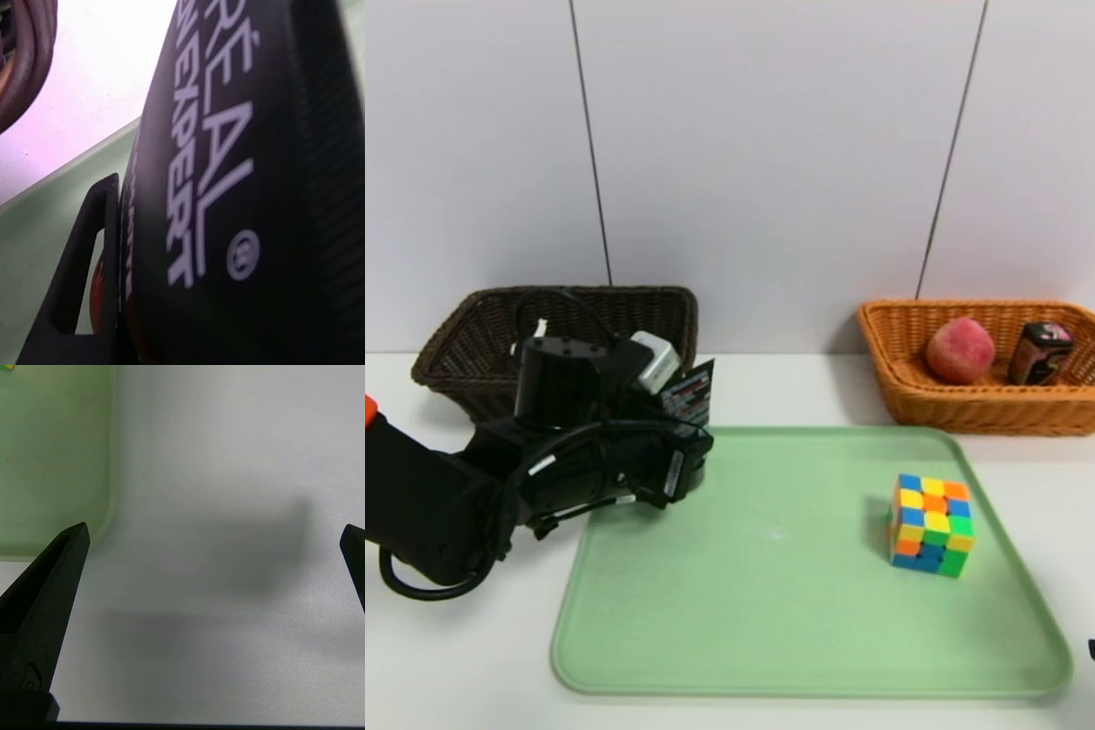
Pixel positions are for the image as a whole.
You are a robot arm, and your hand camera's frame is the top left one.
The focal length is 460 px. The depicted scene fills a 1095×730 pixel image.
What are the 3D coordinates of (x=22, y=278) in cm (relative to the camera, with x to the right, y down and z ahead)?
(-5.5, 3.3, 15.1)

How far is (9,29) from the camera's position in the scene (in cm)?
8.1

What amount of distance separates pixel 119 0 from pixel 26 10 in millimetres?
150

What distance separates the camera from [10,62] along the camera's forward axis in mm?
76

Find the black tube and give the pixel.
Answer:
[239, 201]

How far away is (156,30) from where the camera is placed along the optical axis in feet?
0.699

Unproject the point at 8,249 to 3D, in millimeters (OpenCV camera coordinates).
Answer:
(-61, 24, 154)

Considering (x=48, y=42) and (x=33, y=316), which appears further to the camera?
(x=33, y=316)

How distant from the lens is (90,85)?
19.5 centimetres

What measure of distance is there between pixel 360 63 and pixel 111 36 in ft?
0.365

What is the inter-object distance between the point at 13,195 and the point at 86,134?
0.125 feet

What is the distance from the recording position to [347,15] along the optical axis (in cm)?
22.3

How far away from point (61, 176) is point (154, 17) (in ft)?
0.316

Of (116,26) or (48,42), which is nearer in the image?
(48,42)

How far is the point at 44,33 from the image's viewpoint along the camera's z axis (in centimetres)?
7.9

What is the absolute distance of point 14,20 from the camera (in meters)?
0.079

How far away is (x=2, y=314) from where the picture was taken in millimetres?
145
